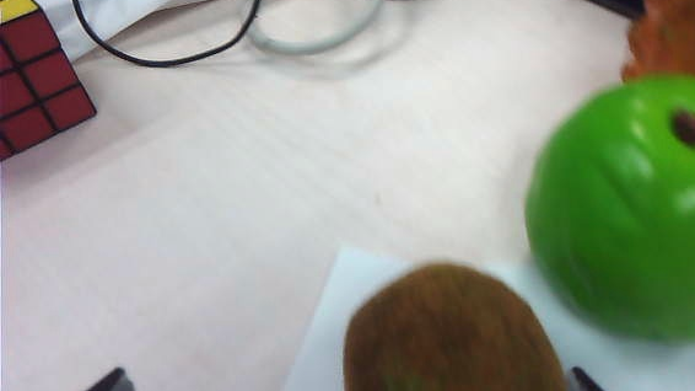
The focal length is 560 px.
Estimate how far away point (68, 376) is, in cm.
17.7
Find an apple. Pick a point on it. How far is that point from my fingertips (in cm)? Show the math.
Where the fingertips would meet: pixel (347, 374), depth ≈ 9.6 cm
Apple: pixel (657, 209), depth ≈ 14.5 cm
Forward = object depth - fingertip depth = 14.5 - 9.6 = 4.9 cm
Right of the fingertips ≈ 7.5 cm
Down from the fingertips ≈ -2.4 cm
Total distance = √(forward² + right² + down²) = √(4.9² + 7.5² + (-2.4)²) = 9.3 cm
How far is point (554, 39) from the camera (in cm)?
30.2
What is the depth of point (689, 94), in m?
0.162
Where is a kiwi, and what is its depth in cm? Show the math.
Location: (454, 368)
Edges: (343, 358), (558, 358)
Span in pixels = 558 - 343 = 215 px
Real span ≈ 5.3 cm
Distance from the camera = focal length · real span / span in pixels = 560 · 5.3 / 215 = 13.8 cm
